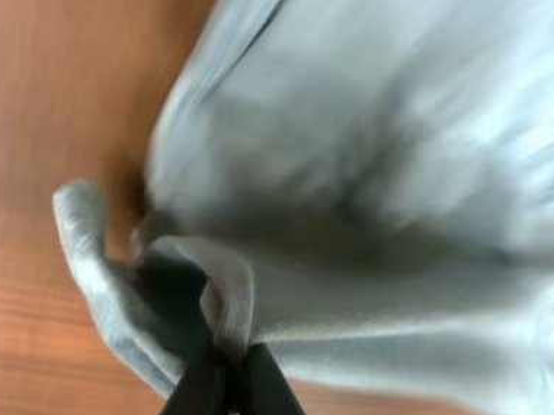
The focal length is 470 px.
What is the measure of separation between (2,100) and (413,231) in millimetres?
157

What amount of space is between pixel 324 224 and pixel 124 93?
87 mm

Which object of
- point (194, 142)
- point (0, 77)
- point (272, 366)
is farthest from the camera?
point (194, 142)

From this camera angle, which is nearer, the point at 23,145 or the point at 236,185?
the point at 23,145

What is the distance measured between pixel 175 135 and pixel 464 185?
119mm

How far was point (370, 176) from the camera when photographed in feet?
0.583

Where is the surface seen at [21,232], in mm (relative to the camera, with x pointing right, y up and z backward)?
(-85, -8, -149)

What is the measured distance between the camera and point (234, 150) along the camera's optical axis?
0.157m

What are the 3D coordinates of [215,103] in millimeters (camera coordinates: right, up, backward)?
(-20, 33, -148)

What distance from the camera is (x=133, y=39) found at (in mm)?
133

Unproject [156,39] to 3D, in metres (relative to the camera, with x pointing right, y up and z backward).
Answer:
(-0.036, 0.050, -0.135)

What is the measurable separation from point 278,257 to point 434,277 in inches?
2.99

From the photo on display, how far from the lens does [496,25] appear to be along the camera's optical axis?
0.163 m

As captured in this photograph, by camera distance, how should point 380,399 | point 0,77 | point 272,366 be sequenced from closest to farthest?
point 272,366
point 0,77
point 380,399

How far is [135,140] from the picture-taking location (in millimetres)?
148

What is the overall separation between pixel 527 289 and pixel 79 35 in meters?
0.224

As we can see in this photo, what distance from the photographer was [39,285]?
16.2 cm

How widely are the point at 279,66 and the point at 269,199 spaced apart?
0.047 meters

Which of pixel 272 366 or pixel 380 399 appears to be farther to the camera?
pixel 380 399

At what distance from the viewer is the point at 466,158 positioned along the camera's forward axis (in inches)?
7.44

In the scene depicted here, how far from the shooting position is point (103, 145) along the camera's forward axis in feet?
0.476

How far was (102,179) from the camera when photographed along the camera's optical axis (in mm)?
150

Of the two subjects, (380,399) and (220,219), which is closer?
(220,219)
